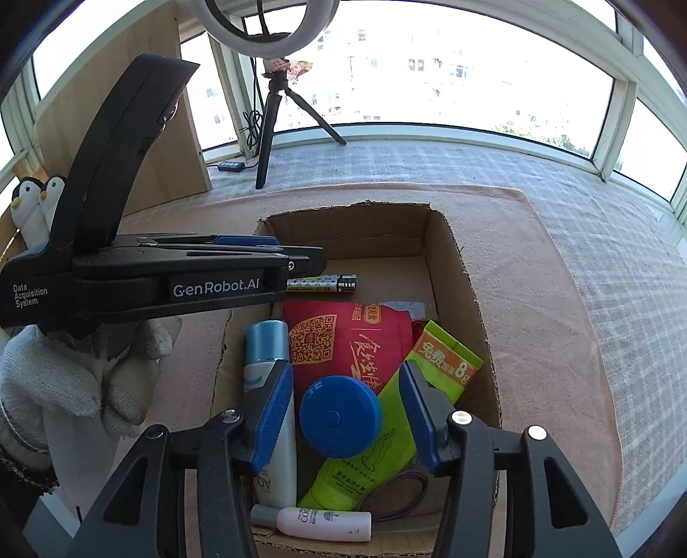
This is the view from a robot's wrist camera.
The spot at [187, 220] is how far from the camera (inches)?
14.6
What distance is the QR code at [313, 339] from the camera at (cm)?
18.1
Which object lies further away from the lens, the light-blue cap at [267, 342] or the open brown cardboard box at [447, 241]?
open brown cardboard box
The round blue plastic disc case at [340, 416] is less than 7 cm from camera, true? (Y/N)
N.
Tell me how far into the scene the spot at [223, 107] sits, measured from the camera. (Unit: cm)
41.5
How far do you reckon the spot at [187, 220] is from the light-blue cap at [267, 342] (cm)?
32.9
